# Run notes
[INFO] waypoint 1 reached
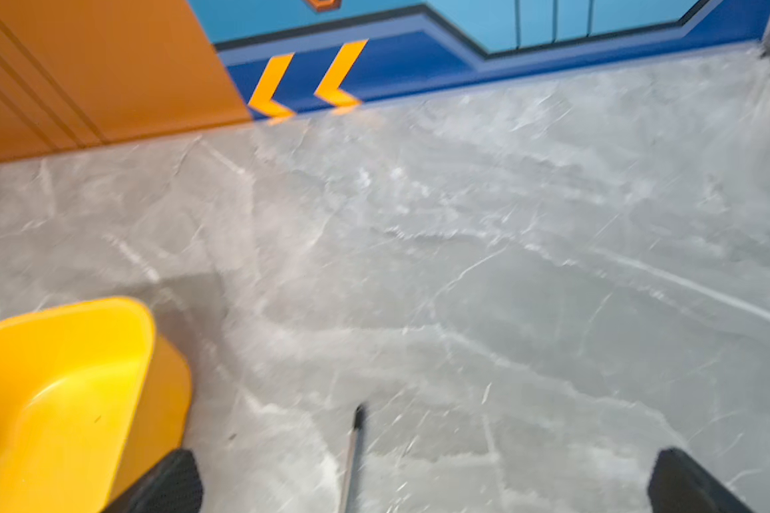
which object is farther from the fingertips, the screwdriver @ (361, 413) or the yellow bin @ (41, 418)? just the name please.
yellow bin
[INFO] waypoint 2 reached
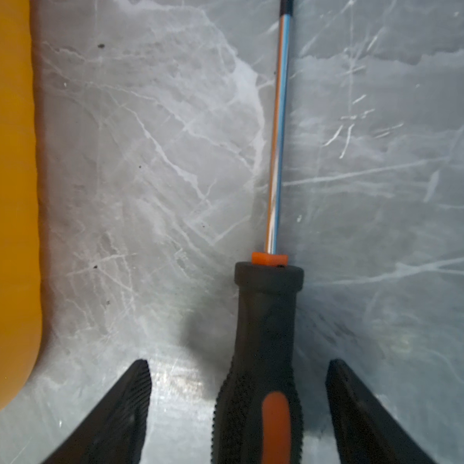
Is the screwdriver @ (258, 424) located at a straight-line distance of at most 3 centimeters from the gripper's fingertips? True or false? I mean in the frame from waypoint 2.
true
